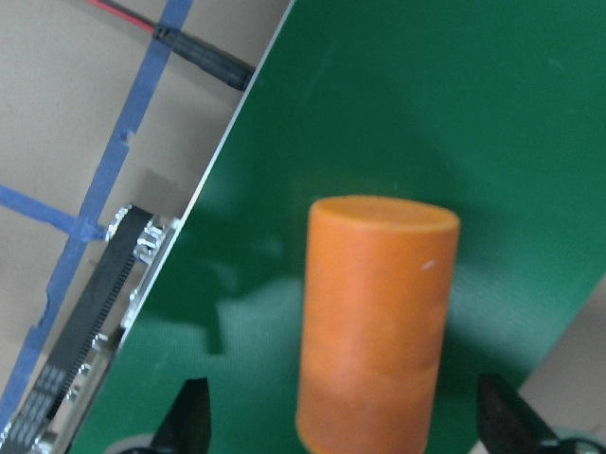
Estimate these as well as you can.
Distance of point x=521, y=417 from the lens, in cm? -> 11.6 cm
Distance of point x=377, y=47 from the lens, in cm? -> 14.2 cm
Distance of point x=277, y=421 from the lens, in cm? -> 17.6 cm
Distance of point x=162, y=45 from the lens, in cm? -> 20.4 cm
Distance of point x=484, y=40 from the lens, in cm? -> 14.3 cm
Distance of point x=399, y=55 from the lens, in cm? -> 14.3 cm
